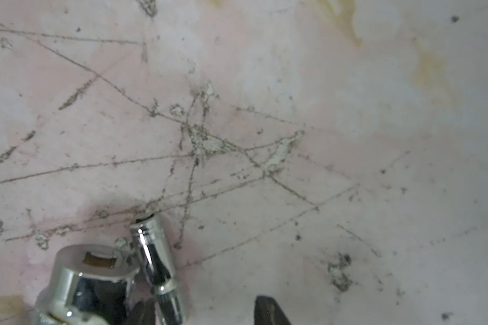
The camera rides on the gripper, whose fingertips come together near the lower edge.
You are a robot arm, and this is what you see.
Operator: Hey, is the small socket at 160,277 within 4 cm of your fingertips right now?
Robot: yes
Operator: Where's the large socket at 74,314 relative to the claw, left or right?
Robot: left
